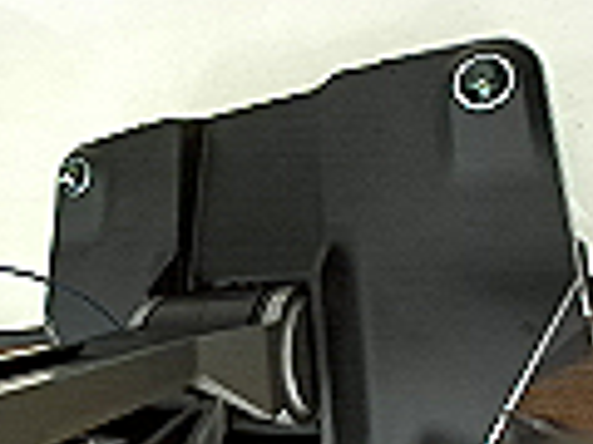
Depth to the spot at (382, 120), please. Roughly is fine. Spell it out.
Forty-six centimetres.
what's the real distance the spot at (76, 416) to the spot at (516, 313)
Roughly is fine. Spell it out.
Thirty-four centimetres.
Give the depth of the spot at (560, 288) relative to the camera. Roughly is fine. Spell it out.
Thirty-eight centimetres.
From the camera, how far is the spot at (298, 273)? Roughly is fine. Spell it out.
Fifty centimetres.
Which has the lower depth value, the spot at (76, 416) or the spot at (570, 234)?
The spot at (76, 416).
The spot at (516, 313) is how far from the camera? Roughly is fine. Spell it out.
Thirty-nine centimetres.
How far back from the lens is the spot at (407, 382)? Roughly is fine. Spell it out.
Forty-one centimetres.
